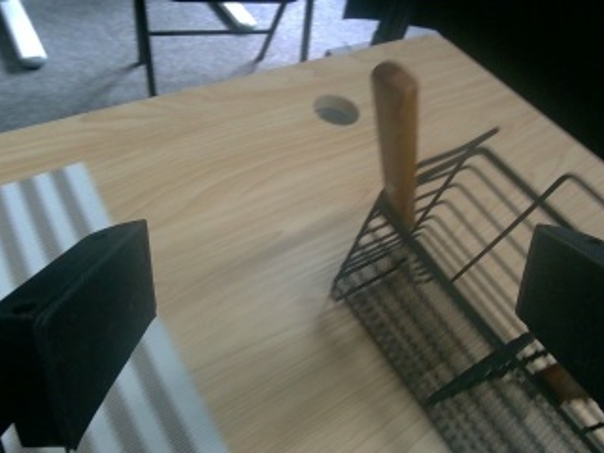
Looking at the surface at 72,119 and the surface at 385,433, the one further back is the surface at 72,119.
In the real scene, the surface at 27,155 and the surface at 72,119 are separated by five centimetres, point to point.
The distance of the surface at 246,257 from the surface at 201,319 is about six centimetres.
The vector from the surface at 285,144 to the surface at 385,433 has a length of twenty-six centimetres.
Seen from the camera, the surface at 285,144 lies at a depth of thirty-nine centimetres.
